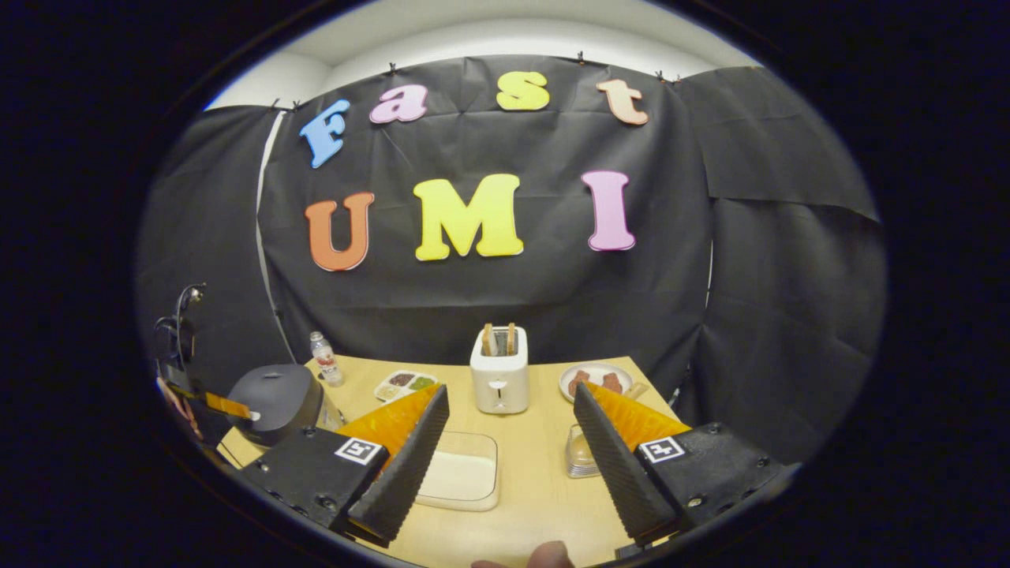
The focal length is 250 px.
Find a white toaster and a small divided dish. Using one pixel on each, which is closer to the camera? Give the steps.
White toaster: at (499, 371), depth ~ 50.5 cm
Small divided dish: at (405, 381), depth ~ 65.8 cm
Compare the depths: 50.5 < 65.8
Closer: white toaster
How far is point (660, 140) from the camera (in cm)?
71.3
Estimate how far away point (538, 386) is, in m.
0.65
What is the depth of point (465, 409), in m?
0.57
